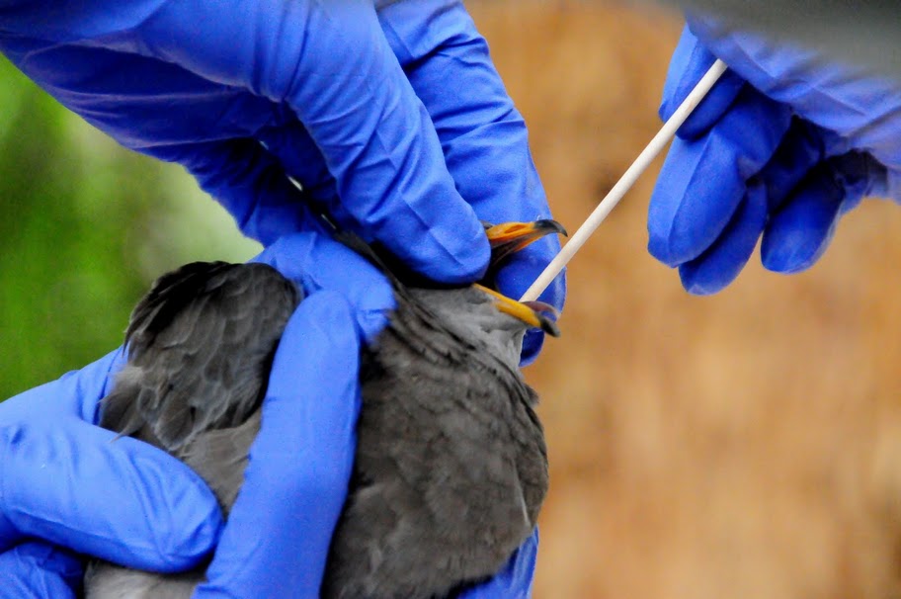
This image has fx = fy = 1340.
[request] What is the depth value of the white swab stick at [624, 182]?
(a) 30.4 cm (b) 64.3 cm (c) 6.8 cm (d) 14.4 cm
[reply] a
[request] Width across the white swab stick at [624, 182], please. In centimeters, please.
[reply] 0.3 cm
